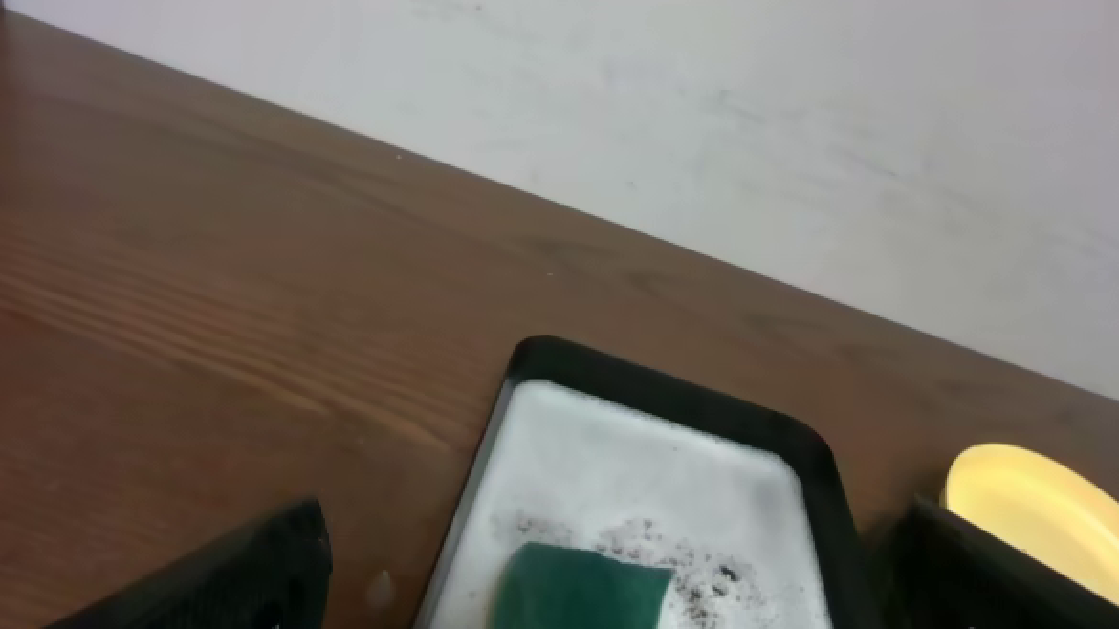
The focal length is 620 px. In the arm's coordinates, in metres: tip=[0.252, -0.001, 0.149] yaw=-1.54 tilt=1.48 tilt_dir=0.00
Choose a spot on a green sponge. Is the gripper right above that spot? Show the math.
Green sponge: pixel (580, 601)
Where the gripper would land: below the picture
Error right in the picture ≈ 0.038 m
Error up in the picture ≈ 0.083 m
Picture right, in the arm's axes = (cos(yaw), sin(yaw)) = (cos(-1.54), sin(-1.54)) = (0.031, -1.000)
Picture up, in the arm's axes = (-sin(yaw), cos(yaw)) = (1.000, 0.031)
Move = error right × picture right + error up × picture up = 0.038 × (0.031, -1.000) + 0.083 × (1.000, 0.031) = (0.084, -0.035) m
Goal = tip + move = (0.252, -0.001) + (0.084, -0.035) = (0.336, -0.036) m
Length of the move = √(0.084² + (-0.035)²) = 0.091 m
Lined up (within 0.02 m)? 0.091 ≥ 0.02, so no
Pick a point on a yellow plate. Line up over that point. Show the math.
Yellow plate: pixel (1014, 492)
Where the gripper would land: below the picture
Error right in the picture ≈ 0.331 m
Error up in the picture ≈ 0.223 m
Picture right, in the arm's axes = (cos(yaw), sin(yaw)) = (cos(-1.54), sin(-1.54)) = (0.031, -1.000)
Picture up, in the arm's axes = (-sin(yaw), cos(yaw)) = (1.000, 0.031)
Move = error right × picture right + error up × picture up = 0.331 × (0.031, -1.000) + 0.223 × (1.000, 0.031) = (0.233, -0.324) m
Goal = tip + move = (0.252, -0.001) + (0.233, -0.324) = (0.485, -0.325) m
Length of the move = √(0.233² + (-0.324)²) = 0.399 m
Lined up before moving (within 0.02 m)? 0.399 ≥ 0.02, so no
